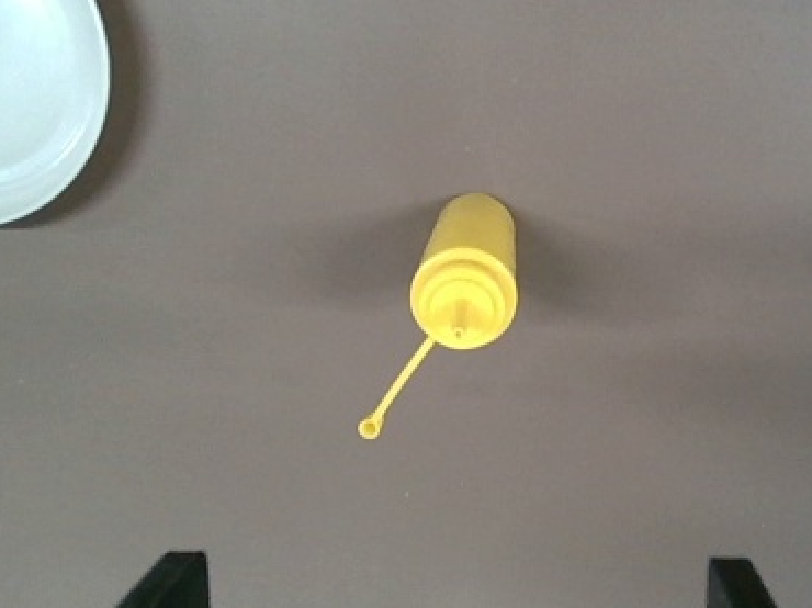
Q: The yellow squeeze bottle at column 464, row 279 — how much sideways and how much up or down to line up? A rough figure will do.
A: 1 centimetre left, 3 centimetres up
